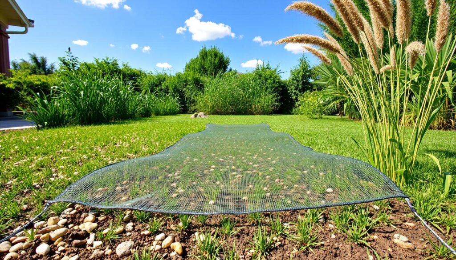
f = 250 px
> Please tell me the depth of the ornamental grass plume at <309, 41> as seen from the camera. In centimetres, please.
Roughly 108.5 cm
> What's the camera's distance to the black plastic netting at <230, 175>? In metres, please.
Roughly 1.215 m
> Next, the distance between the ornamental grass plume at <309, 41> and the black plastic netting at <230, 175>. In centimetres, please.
Roughly 72.0 cm
